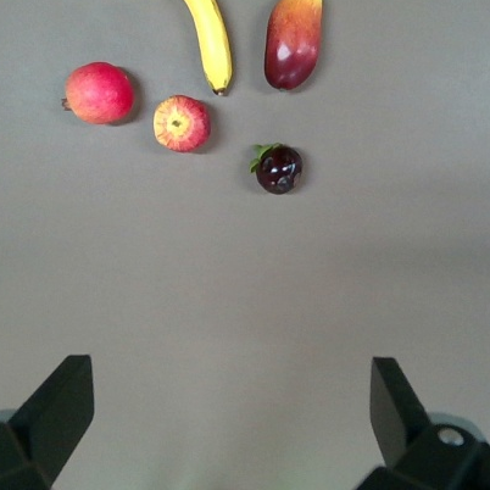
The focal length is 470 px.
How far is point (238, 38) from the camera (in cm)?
60.2
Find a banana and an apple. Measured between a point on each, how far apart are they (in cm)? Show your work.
Banana: pixel (196, 9), depth ≈ 56.2 cm
Apple: pixel (181, 122), depth ≈ 55.9 cm
Offset across the image ≈ 13.8 cm
Depth offset = 56.2 - 55.9 = 0.3 cm
Distance = sqrt(offset across the image^2 + depth offset^2) = sqrt(13.8^2 + 0.3^2) = 13.8 cm
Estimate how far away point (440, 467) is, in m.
0.093
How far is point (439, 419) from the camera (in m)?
0.671
